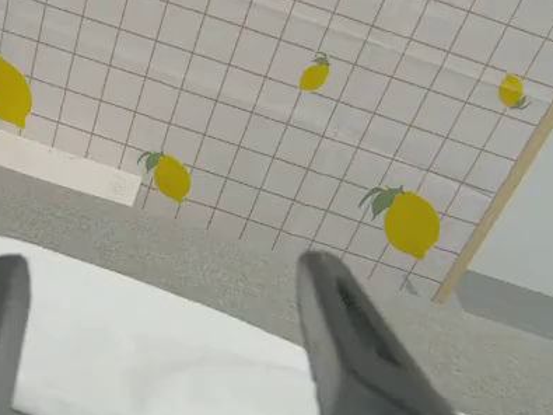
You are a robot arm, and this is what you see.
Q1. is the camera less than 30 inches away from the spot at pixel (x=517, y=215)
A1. Nope

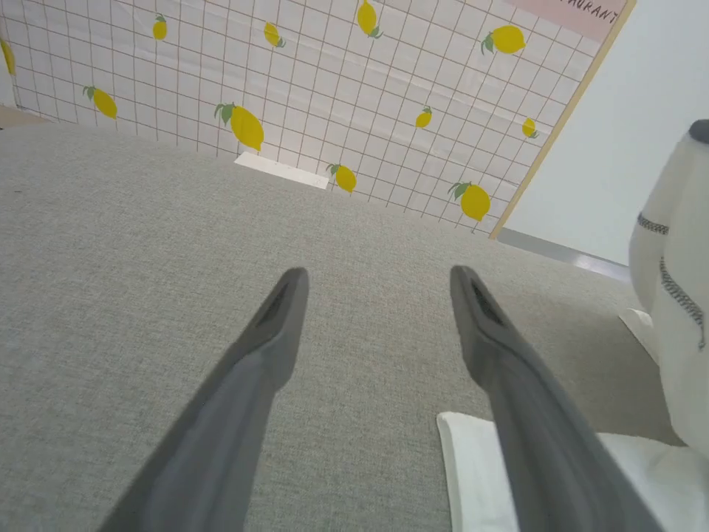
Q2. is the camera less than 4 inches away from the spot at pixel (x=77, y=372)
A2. Nope

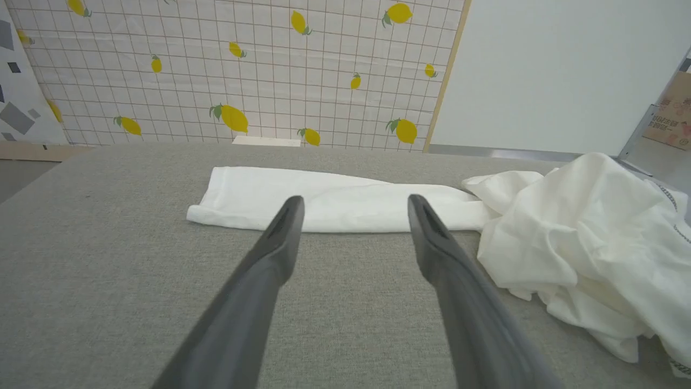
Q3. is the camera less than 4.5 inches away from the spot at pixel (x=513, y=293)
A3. Nope

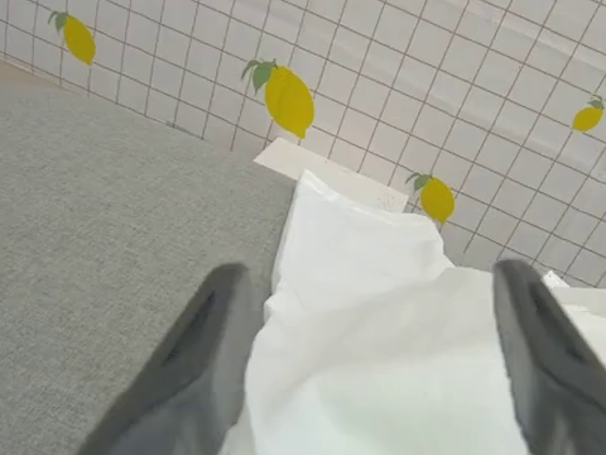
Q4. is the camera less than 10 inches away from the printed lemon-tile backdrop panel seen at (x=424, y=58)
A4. Nope

